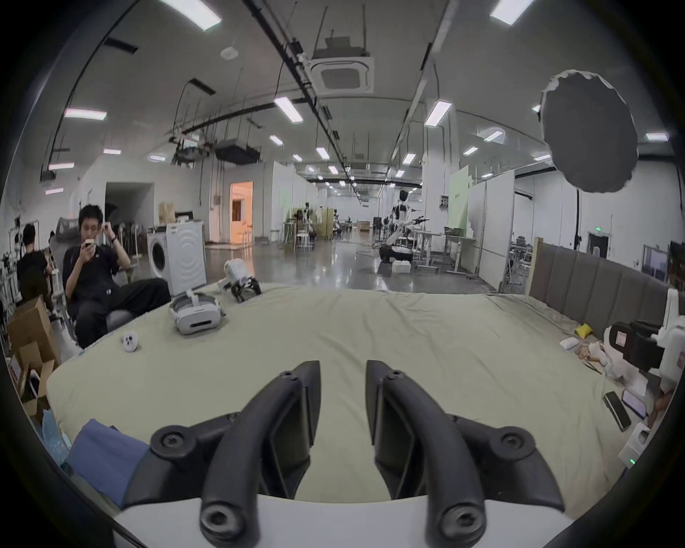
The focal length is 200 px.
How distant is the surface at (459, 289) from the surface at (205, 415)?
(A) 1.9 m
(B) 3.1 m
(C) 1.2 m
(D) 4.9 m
B
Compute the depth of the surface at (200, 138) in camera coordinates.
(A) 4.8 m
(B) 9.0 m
A
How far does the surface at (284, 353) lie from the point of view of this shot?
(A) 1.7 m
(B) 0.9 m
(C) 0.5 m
C
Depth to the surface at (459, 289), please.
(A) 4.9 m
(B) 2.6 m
B
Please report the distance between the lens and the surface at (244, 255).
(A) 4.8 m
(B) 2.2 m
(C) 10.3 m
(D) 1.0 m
A
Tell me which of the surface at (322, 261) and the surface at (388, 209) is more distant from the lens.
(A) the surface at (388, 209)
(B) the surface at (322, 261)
A
